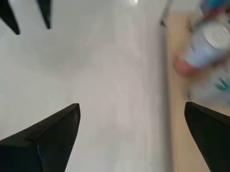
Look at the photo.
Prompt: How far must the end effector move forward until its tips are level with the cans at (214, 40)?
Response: about 15.6 centimeters

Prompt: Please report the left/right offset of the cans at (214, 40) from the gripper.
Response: 14.0 centimeters to the right

